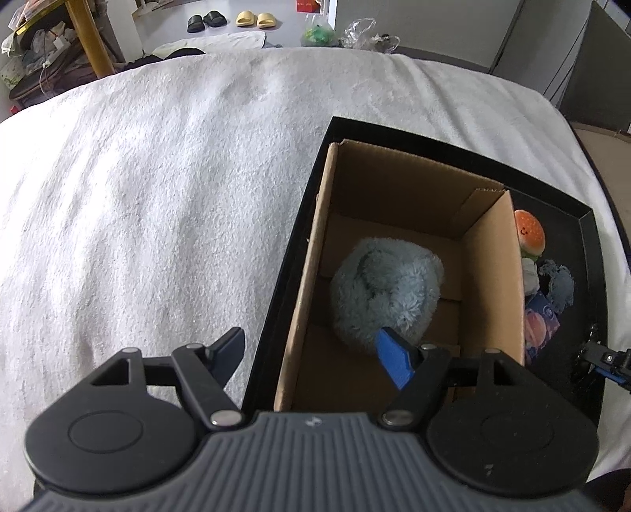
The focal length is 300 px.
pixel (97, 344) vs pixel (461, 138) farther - Pixel (461, 138).
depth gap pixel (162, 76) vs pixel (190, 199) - 10.8 centimetres.
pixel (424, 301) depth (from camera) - 17.7 centimetres.
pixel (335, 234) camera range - 27.0 centimetres.
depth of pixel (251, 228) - 28.5 centimetres.
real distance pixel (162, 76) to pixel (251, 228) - 39.5 centimetres.
